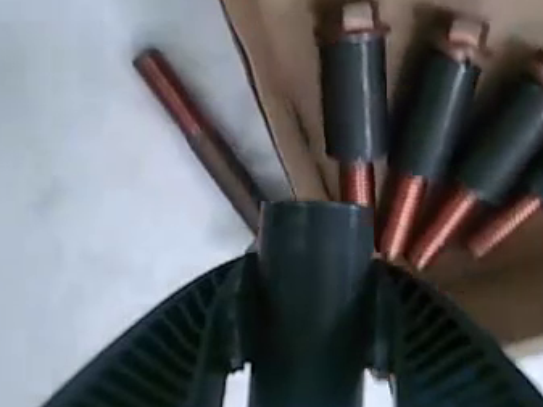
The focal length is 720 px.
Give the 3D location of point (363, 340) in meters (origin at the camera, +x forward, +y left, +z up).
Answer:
(0.130, -0.016, -0.024)

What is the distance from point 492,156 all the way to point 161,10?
108mm

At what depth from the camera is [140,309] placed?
238 millimetres

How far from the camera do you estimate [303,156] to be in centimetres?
22.3

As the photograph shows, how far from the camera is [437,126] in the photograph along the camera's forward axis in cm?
21.5

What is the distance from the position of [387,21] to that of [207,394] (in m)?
0.146

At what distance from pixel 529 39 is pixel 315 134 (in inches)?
2.91

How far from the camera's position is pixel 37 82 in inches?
8.39

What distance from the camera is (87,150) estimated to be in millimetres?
220

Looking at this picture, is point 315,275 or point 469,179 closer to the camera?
point 315,275

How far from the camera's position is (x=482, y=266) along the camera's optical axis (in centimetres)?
24.4

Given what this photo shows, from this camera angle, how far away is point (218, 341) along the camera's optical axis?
11.6 centimetres

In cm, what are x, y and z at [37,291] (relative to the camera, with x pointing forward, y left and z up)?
(23.5, 7.2, -2.7)

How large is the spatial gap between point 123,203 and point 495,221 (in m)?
0.118

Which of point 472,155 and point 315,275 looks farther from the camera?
point 472,155

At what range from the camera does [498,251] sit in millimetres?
243

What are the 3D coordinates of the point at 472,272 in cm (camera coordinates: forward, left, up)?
(24.5, -6.9, -2.4)

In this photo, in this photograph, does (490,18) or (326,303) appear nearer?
(326,303)

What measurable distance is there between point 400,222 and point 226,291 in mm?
116

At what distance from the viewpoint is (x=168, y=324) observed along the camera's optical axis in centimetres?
11.5

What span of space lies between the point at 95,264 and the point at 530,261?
0.143m
